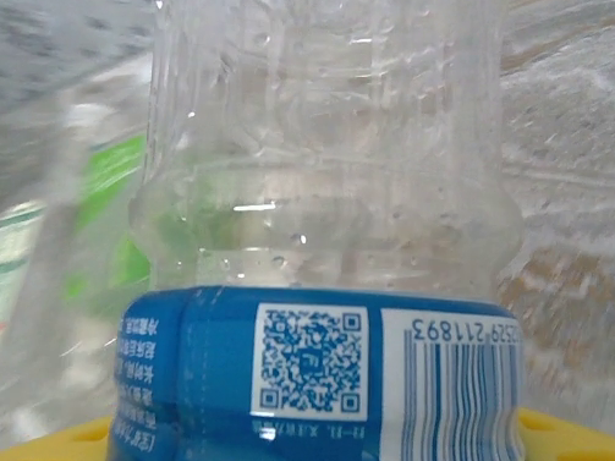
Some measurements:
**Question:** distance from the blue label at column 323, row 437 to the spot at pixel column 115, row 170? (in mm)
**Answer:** 187 millimetres

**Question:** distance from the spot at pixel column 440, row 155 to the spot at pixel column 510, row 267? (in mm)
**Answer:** 60 millimetres

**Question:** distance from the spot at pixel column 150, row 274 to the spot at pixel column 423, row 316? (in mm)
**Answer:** 144 millimetres

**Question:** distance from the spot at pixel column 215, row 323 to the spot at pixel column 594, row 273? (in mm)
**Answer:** 158 millimetres

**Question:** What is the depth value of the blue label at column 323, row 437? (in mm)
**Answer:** 51 millimetres

